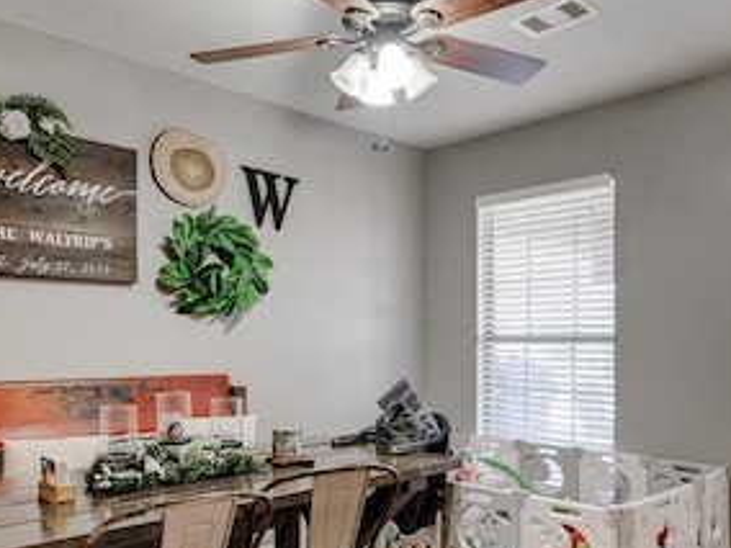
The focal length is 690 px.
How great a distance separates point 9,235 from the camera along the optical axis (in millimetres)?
2866

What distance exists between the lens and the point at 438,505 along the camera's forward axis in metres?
2.86

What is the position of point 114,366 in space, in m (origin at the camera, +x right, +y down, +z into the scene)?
(-1.17, 0.44, 3.18)

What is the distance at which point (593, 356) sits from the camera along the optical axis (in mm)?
3973

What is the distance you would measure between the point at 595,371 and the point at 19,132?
3.14 m

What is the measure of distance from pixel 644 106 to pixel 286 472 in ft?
9.20

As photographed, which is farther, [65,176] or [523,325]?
[523,325]

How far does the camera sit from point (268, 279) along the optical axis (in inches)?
150

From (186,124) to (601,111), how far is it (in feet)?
7.44

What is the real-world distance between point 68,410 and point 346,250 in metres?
1.91

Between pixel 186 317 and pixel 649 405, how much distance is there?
96.8 inches

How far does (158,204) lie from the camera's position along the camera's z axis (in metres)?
3.39

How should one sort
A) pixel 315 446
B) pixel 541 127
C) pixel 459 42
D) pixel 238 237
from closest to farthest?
1. pixel 459 42
2. pixel 315 446
3. pixel 238 237
4. pixel 541 127

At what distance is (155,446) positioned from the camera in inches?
89.0

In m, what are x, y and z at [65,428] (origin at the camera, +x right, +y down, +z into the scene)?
(-1.29, 0.67, 2.90)

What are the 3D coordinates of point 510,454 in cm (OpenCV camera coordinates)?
(78, 99, 369)

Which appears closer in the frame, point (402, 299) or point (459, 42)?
point (459, 42)

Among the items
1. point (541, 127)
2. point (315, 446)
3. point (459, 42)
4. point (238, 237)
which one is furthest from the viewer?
point (541, 127)

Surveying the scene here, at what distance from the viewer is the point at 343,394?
4155mm

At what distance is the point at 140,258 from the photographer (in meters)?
3.31

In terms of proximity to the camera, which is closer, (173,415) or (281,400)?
(173,415)

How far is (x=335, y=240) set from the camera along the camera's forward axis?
4.21m

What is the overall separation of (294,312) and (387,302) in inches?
31.4
